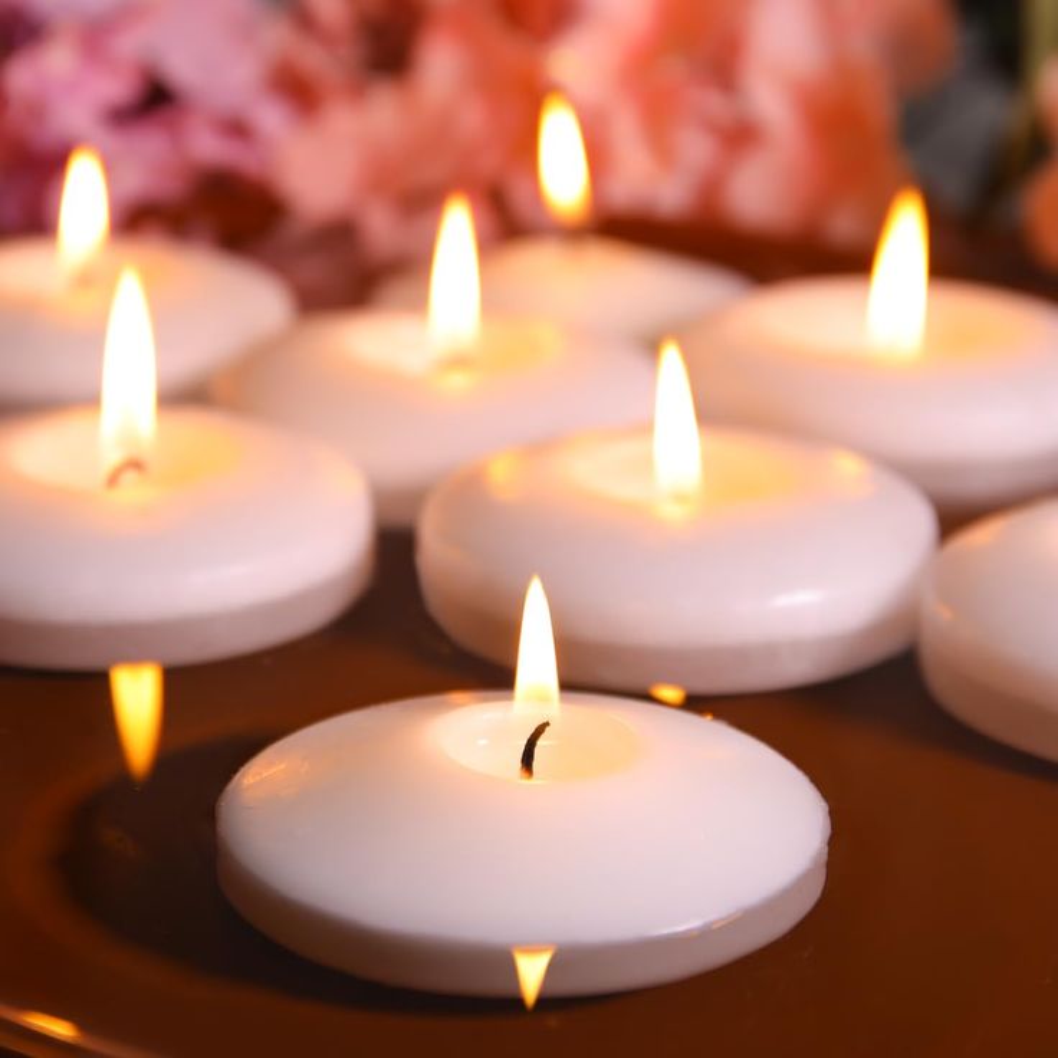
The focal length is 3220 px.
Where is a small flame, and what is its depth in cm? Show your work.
Position in the image: (128, 383)
Edges: (117, 480), (131, 270)
Span in pixels = sqrt((131 - 117)^2 + (480 - 270)^2) = 210 px
True span ≈ 1.9 cm
Distance from the camera = focal length * true span / span in pixels = 3220 * 1.9 / 210 = 29.1 cm
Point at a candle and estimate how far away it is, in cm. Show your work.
Position in the image: (523, 841)
Edges: (217, 837), (825, 841)
Span in pixels = sqrt((825 - 217)^2 + (841 - 837)^2) = 608 px
True span ≈ 4.4 cm
Distance from the camera = focal length * true span / span in pixels = 3220 * 4.4 / 608 = 23.3 cm
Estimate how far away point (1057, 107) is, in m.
0.397
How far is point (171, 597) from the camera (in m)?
0.279
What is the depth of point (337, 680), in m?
0.279
